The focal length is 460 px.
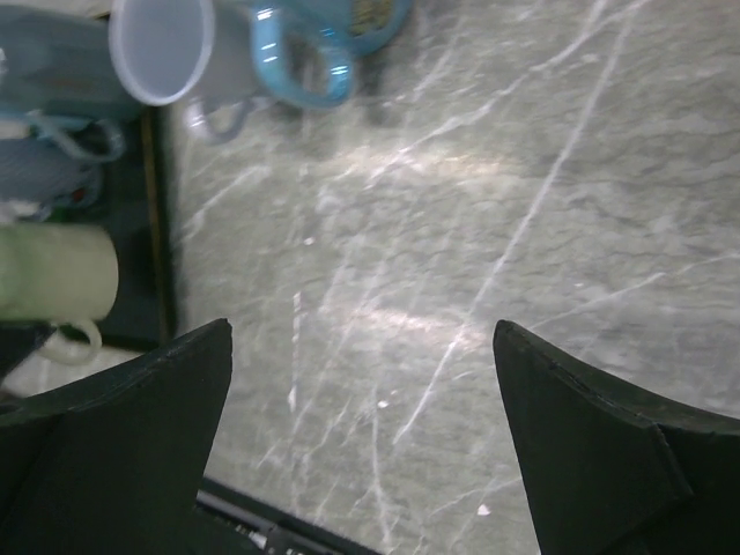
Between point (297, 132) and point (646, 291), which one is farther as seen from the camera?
point (297, 132)

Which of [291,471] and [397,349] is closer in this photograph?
[397,349]

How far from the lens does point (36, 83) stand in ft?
1.108

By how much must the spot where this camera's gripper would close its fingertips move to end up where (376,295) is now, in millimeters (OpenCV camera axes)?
(3, -3, 199)

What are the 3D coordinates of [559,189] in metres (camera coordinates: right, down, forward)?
(0.113, -0.054, 0.283)

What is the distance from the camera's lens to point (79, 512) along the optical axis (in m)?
0.074

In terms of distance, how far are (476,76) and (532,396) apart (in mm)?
244

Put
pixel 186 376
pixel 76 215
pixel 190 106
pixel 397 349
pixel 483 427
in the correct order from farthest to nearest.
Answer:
pixel 76 215, pixel 397 349, pixel 483 427, pixel 190 106, pixel 186 376

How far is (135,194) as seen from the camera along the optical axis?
0.442 meters

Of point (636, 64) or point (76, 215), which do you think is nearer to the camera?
point (636, 64)

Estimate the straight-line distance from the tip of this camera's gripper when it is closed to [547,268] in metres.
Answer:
0.185

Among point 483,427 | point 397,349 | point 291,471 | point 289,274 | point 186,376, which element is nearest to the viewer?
point 186,376

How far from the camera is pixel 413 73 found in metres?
0.313

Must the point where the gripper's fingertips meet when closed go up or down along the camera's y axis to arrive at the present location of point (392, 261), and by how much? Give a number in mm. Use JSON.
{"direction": "up", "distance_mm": 28}

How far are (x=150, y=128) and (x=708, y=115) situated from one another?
428mm

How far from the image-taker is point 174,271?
43.9 cm

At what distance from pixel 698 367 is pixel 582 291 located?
77 mm

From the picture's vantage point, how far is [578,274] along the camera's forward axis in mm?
285

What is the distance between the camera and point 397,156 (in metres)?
0.326

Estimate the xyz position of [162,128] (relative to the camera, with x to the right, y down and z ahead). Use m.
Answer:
(-0.201, -0.136, 0.420)

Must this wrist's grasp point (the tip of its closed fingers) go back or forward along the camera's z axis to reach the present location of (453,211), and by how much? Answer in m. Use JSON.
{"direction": "forward", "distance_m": 0.165}

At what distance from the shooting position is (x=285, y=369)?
1.303 ft

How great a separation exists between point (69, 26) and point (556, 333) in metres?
0.431

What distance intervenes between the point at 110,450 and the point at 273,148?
1.053 ft

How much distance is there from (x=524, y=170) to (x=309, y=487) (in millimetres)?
321

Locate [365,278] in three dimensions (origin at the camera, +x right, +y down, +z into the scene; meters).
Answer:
(-0.010, 0.002, 0.351)

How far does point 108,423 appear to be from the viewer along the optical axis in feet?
0.268
